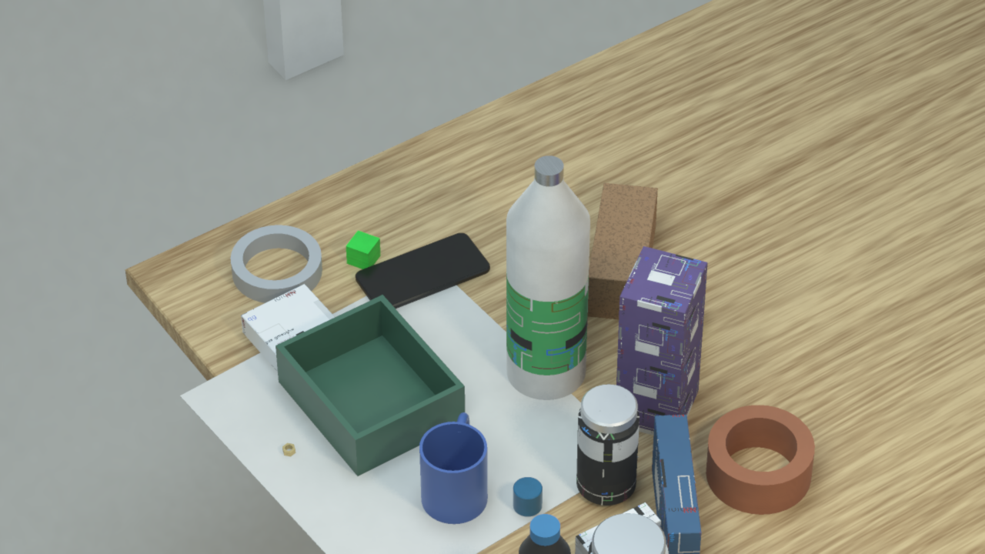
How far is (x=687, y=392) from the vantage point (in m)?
3.000

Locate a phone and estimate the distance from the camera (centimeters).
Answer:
(424, 271), 318.4 centimeters

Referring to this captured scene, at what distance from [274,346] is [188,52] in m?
1.479

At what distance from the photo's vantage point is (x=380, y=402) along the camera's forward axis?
10.004 feet

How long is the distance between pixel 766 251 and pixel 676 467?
0.431 m

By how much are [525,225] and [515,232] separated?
0.016m

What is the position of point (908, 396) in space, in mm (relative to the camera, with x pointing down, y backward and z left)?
(131, -3058, -457)

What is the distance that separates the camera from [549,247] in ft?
9.478

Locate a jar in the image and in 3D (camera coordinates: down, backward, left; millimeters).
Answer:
(607, 445), at (174, -2872, -119)

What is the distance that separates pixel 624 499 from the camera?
2944 millimetres

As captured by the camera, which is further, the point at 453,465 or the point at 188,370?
the point at 188,370

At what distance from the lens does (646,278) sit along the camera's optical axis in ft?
9.528

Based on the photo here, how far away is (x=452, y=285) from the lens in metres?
3.174

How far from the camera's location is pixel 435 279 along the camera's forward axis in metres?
3.175

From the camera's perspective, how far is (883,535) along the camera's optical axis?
2921mm

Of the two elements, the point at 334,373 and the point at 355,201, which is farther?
the point at 355,201

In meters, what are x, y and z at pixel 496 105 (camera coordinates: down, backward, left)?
(-0.210, -3.398, -0.005)

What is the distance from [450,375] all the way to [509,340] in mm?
78
